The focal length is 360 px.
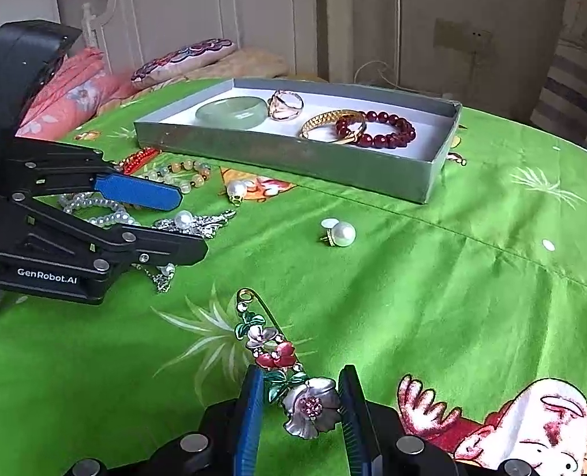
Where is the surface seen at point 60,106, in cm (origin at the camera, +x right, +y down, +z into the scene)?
(-80.0, -48.9, 98.4)

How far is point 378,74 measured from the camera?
3.305 feet

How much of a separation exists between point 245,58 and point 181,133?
0.941m

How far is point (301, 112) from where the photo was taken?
36.9 centimetres

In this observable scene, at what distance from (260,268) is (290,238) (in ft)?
0.095

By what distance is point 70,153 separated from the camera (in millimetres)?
193

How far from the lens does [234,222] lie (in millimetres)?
224

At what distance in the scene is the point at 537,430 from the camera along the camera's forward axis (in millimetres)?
103

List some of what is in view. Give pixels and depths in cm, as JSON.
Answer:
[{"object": "grey box", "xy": [296, 158], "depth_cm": 25.8}, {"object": "flower", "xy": [311, 406], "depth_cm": 10.5}, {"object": "floral pin brooch", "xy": [276, 355], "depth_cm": 12.4}, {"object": "bed", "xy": [182, 59], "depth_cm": 99.3}]

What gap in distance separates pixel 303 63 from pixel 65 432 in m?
1.260

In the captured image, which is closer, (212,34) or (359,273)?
(359,273)

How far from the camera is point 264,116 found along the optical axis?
356 mm

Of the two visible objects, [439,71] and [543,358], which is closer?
[543,358]

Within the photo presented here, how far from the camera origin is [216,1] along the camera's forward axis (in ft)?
3.742

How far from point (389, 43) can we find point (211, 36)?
0.703m

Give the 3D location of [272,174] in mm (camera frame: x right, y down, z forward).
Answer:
(-16, -48, 268)

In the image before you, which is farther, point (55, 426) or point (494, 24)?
point (494, 24)

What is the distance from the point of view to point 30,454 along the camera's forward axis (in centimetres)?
10.4
